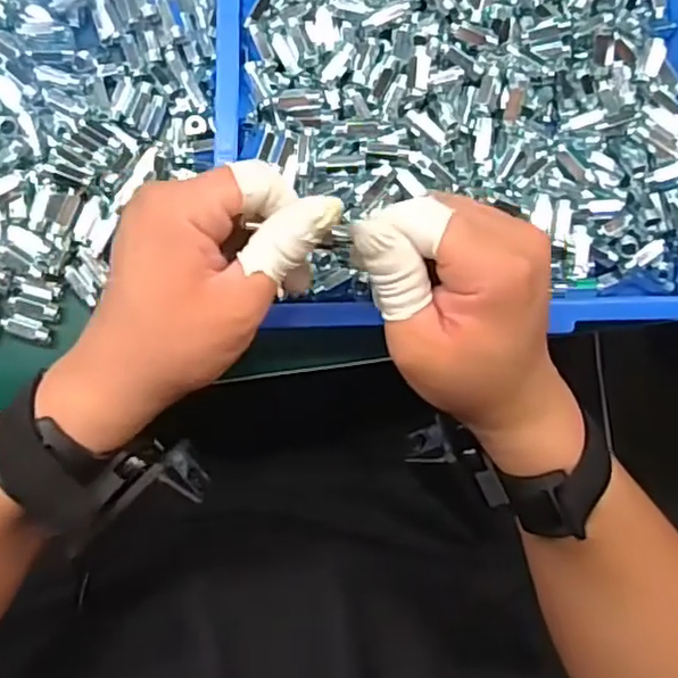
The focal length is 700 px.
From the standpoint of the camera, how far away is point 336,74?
1.202 ft

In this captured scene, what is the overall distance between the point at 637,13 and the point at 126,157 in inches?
12.21

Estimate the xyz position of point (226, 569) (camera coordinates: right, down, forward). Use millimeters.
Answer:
(-78, 147, 506)

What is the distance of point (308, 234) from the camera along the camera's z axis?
27.8 centimetres

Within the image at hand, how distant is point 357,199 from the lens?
372mm

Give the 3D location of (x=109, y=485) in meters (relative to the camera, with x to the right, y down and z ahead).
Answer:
(-0.100, 0.059, 0.312)

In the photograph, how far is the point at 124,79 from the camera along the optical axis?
0.38m

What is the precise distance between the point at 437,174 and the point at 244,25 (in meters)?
0.14

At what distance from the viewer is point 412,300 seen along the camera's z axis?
0.30m

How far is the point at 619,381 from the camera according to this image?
1341 mm

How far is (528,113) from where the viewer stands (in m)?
0.39

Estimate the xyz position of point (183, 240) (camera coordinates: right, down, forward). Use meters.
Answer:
(-0.063, -0.042, 0.274)

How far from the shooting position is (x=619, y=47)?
1.296 ft

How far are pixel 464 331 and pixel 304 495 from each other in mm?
276

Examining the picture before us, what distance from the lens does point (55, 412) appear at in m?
0.29
